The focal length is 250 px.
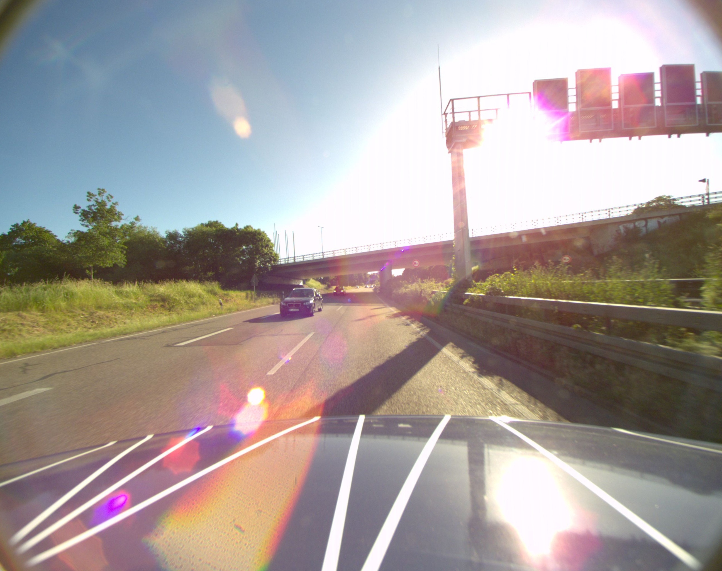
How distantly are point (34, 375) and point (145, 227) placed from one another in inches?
1772

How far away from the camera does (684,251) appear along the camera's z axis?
19458 mm

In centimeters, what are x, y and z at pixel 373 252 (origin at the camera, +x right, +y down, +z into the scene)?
(185, -577, 4045)

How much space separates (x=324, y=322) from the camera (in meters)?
11.7

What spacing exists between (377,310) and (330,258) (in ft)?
97.7

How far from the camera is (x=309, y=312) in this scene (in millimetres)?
13037

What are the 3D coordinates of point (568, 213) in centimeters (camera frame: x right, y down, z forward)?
(2389, -862, 2938)

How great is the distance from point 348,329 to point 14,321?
13563 mm

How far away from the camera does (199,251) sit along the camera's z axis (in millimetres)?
45768

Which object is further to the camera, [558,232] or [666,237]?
[558,232]

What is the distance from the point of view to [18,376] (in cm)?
540

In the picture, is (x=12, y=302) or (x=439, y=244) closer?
(x=12, y=302)

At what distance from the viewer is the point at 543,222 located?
30434 mm

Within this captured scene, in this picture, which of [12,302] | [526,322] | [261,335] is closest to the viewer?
[526,322]

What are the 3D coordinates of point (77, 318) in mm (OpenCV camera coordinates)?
(-13821, 1460, 12314)

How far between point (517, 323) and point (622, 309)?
1754 mm

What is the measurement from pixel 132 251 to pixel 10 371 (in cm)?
4289

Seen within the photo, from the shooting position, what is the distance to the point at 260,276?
45.0 meters

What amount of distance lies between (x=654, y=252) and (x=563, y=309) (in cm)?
2752

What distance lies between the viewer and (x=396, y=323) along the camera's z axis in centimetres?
1070

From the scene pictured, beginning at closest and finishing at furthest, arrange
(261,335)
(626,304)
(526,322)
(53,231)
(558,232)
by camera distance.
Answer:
(626,304)
(526,322)
(261,335)
(558,232)
(53,231)

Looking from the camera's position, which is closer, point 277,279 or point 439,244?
point 439,244

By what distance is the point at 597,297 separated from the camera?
4.34m
